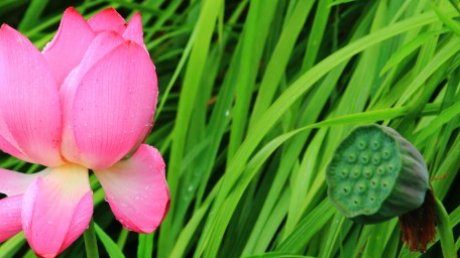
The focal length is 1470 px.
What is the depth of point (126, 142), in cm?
116.2
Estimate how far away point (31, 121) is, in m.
1.168
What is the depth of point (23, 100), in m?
1.167
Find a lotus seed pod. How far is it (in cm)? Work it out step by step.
Pixel: (376, 175)
Endpoints: (326, 174), (428, 175)
Apparent size = sqrt((428 - 326)**2 + (175 - 174)**2) = 102 px
Actual size ~ 7.5 cm
Distance from the camera = focal length * actual size / apparent size = 1470 * 7.5 / 102 = 108.1 cm
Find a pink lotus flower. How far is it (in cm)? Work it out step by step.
Pixel: (61, 133)
Endpoints: (26, 238), (105, 10)
Apparent size = sqrt((105 - 26)**2 + (238 - 10)**2) = 241 px
Actual size ~ 19.1 cm
Distance from the camera = focal length * actual size / apparent size = 1470 * 19.1 / 241 = 116.5 cm
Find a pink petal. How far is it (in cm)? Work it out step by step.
Pixel: (29, 98)
Endpoints: (5, 24), (47, 165)
Apparent size = sqrt((47 - 5)**2 + (165 - 24)**2) = 147 px
Actual size ~ 11.7 cm
Distance from the camera = focal length * actual size / apparent size = 1470 * 11.7 / 147 = 117.0 cm
